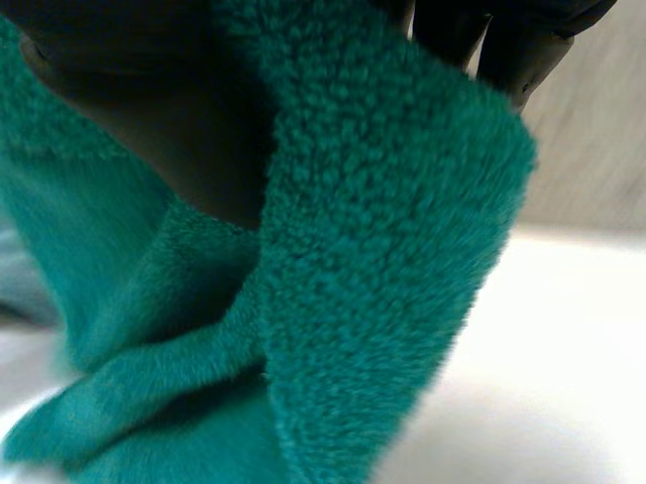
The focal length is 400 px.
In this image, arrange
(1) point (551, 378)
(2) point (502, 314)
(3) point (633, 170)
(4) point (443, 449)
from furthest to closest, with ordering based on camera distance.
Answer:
(3) point (633, 170)
(2) point (502, 314)
(1) point (551, 378)
(4) point (443, 449)

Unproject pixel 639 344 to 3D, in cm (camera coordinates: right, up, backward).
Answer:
(25.1, -8.3, -30.9)

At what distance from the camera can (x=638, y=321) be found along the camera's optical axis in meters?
0.341

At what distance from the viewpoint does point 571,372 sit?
28.1 cm

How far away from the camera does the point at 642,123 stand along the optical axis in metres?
0.467

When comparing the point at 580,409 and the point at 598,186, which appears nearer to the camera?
the point at 580,409

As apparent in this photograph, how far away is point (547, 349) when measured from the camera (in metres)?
0.310

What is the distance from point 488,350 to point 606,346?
3.59 inches

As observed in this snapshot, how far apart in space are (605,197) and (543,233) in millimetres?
88

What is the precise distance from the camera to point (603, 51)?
469 mm

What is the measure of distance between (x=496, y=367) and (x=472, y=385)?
29mm

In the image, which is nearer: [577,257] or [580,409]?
[580,409]

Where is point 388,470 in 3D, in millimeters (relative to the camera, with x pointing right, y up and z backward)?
(38, -128, -218)

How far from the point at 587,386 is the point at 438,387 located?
0.099 m

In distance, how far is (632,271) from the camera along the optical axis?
1.442ft

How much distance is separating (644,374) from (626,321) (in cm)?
8.1

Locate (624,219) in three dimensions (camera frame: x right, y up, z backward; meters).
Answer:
(0.392, 0.025, -0.506)

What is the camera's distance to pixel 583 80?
0.488 meters

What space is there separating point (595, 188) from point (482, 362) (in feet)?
1.171

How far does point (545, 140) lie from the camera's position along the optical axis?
0.532m

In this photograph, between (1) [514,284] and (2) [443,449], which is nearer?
(2) [443,449]

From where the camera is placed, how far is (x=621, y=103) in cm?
47.3

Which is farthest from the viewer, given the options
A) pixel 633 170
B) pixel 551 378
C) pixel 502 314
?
pixel 633 170
